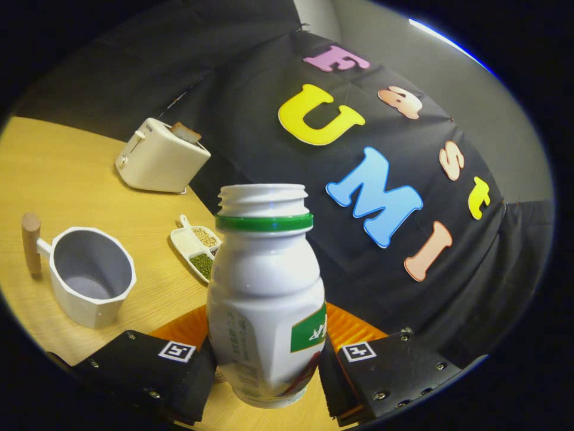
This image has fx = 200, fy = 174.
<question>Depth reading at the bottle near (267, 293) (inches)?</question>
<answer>The bottle near (267, 293) has a depth from the camera of 2.6 inches.</answer>
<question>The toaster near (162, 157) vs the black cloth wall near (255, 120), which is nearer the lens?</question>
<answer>Between the toaster near (162, 157) and the black cloth wall near (255, 120), the one closer to the camera is the toaster.</answer>
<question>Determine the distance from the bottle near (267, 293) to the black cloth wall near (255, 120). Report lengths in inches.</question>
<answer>The bottle near (267, 293) and the black cloth wall near (255, 120) sit about 31.5 inches from each other.</answer>
